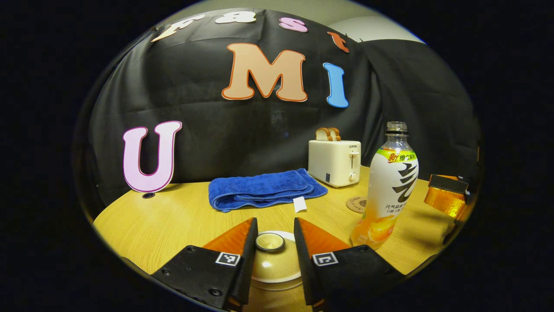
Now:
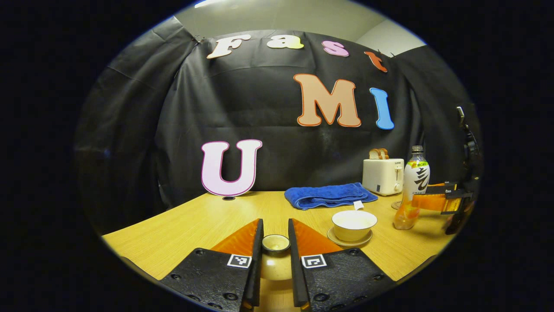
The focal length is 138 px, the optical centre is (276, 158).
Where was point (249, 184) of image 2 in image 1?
[167, 176]
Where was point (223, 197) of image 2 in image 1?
[143, 194]
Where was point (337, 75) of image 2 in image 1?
[285, 47]
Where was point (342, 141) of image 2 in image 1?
[281, 118]
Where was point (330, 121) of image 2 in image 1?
[265, 94]
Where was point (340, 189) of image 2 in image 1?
[278, 178]
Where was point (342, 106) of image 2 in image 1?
[284, 78]
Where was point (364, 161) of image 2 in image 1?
[310, 142]
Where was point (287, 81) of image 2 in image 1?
[220, 52]
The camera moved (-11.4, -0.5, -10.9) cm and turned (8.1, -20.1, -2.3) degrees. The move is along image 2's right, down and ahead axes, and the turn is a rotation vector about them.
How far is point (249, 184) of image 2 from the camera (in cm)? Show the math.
In image 1: (167, 176)
Lens distortion: too large to triangulate
Depth ≈ 56.6 cm
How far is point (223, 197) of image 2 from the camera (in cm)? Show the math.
In image 1: (143, 194)
Lens distortion: too large to triangulate
Depth ≈ 51.2 cm
